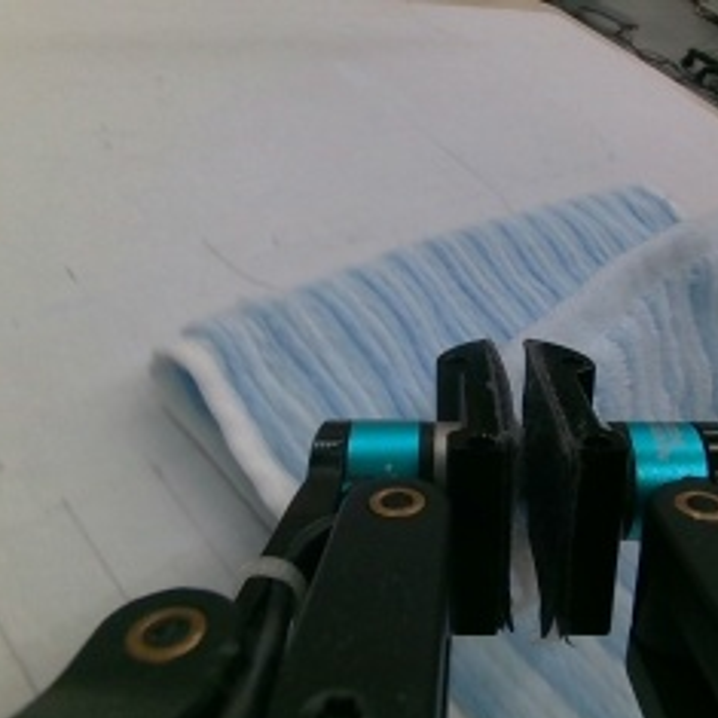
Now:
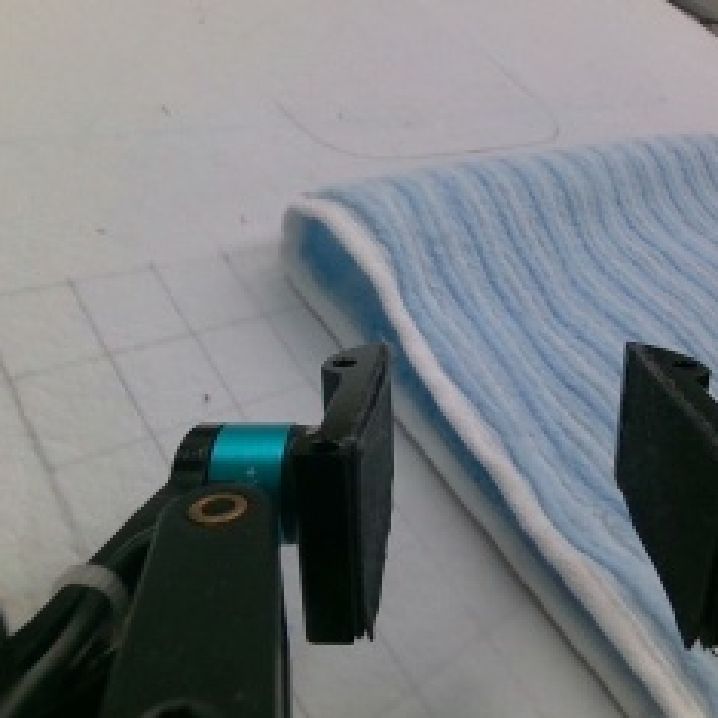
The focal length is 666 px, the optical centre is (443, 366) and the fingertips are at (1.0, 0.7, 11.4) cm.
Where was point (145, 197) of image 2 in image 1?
[52, 403]
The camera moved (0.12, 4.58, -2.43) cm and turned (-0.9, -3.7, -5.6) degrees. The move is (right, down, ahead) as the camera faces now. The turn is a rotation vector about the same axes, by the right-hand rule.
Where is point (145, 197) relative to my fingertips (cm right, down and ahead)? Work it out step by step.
Match in image 1: (52, 403)
Lens distortion: small
Without the rotation = (52, 403) rotated by (0.9, 3.7, 5.6) degrees = (107, 357)
Parallax in y = 357 - 197 = 160 px
Pixels from centre = 357 - 366 = -9 px
Depth = (focal length · move down - pixels from centre · move ahead) / parallax = (666 · 4.58 - (-9) · (-2.43)) / 160 = (3050.28 - 21.87) / 160 = 3028.41 / 160 = 18.9 cm
Right of the camera = (x - centre x) · depth / focal length = (145 - 443) · 18.9 / 666 = -8.5 cm
Down from the camera = (y - centre y) · depth / focal length = (197 - 366) · 18.9 / 666 = -4.8 cm
Offset = (right, down, depth) - fingertips = (-8.5, -4.8, 18.9) - (1.0, 0.7, 11.4) = (-9.5, -5.5, 7.5) cm
Between the fingers? no
